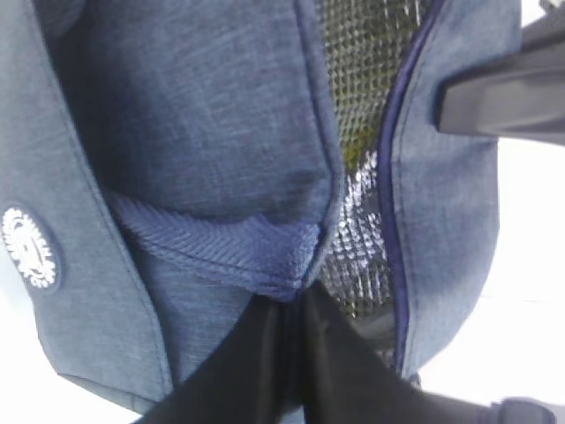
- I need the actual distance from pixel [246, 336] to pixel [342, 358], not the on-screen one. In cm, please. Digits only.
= 2.0
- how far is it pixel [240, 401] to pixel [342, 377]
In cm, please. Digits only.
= 1.8
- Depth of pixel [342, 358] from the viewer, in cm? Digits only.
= 8.0
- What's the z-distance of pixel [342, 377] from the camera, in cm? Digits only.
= 7.4
